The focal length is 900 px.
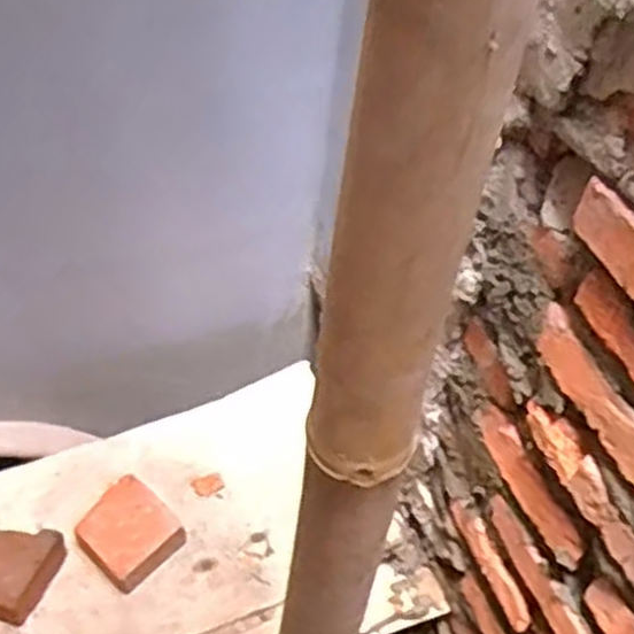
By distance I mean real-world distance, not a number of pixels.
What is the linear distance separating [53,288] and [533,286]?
0.692 m

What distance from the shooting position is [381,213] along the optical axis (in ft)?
1.393

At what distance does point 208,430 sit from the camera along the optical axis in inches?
45.69

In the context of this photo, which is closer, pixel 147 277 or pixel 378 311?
pixel 378 311

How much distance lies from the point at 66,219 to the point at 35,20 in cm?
32.1

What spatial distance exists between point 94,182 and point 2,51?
0.234 meters

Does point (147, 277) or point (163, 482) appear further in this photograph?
point (147, 277)

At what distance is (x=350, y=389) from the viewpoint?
508 mm

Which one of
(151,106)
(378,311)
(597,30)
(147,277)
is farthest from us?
(147,277)

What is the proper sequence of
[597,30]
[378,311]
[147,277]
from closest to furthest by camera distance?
[378,311], [597,30], [147,277]

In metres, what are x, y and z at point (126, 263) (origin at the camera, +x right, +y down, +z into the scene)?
(-0.259, -0.073, 1.220)

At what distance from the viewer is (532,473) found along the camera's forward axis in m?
0.850

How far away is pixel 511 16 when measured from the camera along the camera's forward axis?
1.159 ft

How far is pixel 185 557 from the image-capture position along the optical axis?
1.063 m

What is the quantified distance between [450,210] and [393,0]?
0.346 ft

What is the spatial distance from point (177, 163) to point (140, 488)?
407 millimetres

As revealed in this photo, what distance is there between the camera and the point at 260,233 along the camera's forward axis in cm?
122.8

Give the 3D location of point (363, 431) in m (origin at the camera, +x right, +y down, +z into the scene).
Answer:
(0.027, 0.068, 0.532)

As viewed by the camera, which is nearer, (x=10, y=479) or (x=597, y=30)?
(x=597, y=30)

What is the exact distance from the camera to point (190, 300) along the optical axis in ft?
4.134

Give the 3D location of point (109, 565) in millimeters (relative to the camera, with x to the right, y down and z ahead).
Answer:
(-232, 278, 1004)

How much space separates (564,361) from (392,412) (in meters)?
0.285

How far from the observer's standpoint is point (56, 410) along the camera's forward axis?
1282 mm
